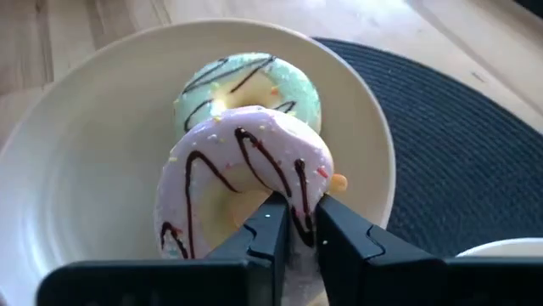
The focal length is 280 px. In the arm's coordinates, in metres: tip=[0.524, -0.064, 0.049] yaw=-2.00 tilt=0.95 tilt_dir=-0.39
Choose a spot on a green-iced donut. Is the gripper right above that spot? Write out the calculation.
Green-iced donut: at (249, 85)
Where the gripper would land: (302, 201)
Offset right in the picture ≈ -0.026 m
Offset up in the picture ≈ 0.075 m
Picture right, in the arm's axes = (cos(yaw), sin(yaw)) = (cos(-2.00), sin(-2.00)) = (-0.416, -0.909)
Picture up, in the arm's axes = (-sin(yaw), cos(yaw)) = (0.909, -0.416)
Move = offset right × picture right + offset up × picture up = -0.026 × (-0.416, -0.909) + 0.075 × (0.909, -0.416) = (0.079, -0.008) m
Goal = tip + move = (0.524, -0.064) + (0.079, -0.008) = (0.603, -0.072) m
Length of the move = √(0.079² + (-0.008)²) = 0.079 m
Lined up (within 0.02 m)? 0.079 ≥ 0.02, so no
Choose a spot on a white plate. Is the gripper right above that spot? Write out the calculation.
White plate: at (76, 170)
Where the gripper would land: (302, 201)
Offset right in the picture ≈ -0.122 m
Offset up in the picture ≈ 0.031 m
Picture right, in the arm's axes = (cos(yaw), sin(yaw)) = (cos(-2.00), sin(-2.00)) = (-0.416, -0.909)
Picture up, in the arm's axes = (-sin(yaw), cos(yaw)) = (0.909, -0.416)
Move = offset right × picture right + offset up × picture up = -0.122 × (-0.416, -0.909) + 0.031 × (0.909, -0.416) = (0.079, 0.098) m
Goal = tip + move = (0.524, -0.064) + (0.079, 0.098) = (0.603, 0.034) m
Length of the move = √(0.079² + 0.098²) = 0.126 m
Lined up (within 0.02 m)? 0.126 ≥ 0.02, so no
